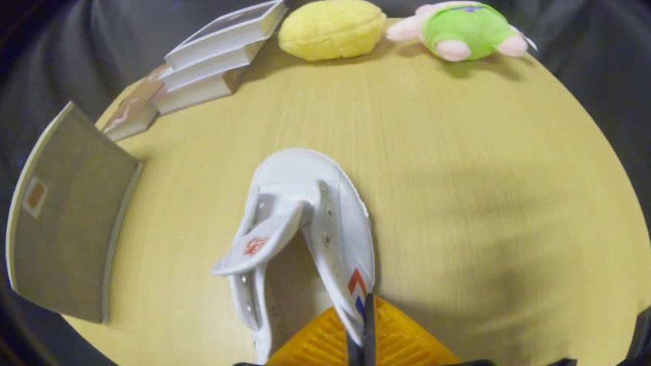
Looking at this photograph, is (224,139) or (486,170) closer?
(486,170)

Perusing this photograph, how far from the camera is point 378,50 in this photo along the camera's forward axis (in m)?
0.364

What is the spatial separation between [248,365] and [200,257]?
0.185 m

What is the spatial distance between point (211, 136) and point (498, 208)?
1.139 feet

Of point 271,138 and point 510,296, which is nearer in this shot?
point 510,296

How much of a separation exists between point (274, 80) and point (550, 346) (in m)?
0.500

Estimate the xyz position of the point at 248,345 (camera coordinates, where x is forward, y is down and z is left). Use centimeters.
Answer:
(16.8, 15.3, 7.2)

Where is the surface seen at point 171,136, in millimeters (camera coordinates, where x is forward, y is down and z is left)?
(354, -91, 251)

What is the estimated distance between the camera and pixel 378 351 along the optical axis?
0.084 m

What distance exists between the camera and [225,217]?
9.62 inches

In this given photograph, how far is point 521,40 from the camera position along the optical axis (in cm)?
20.9

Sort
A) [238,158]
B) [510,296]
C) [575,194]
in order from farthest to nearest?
1. [238,158]
2. [575,194]
3. [510,296]

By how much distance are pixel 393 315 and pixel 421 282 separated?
64mm

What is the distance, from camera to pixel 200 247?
23.2cm

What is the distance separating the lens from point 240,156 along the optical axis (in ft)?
0.939

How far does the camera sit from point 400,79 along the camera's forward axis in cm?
30.4

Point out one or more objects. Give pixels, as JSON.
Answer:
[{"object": "shoe", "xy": [319, 226]}]

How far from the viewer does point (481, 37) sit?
0.775ft
